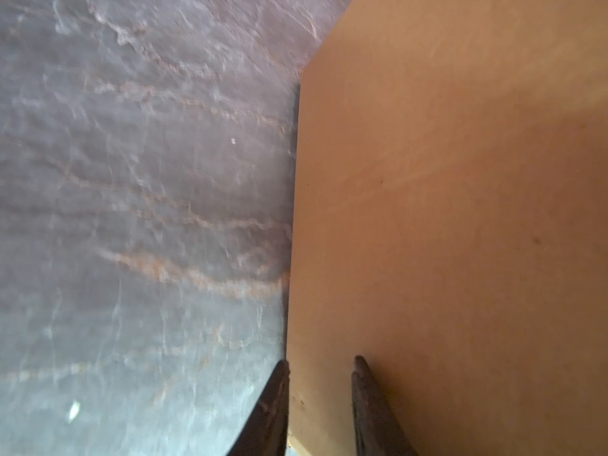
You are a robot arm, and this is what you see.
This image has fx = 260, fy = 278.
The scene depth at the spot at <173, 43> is 6.5 inches.
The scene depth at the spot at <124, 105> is 5.9 inches.
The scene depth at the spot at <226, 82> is 7.0 inches.
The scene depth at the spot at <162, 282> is 5.7 inches.
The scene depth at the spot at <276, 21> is 7.9 inches.
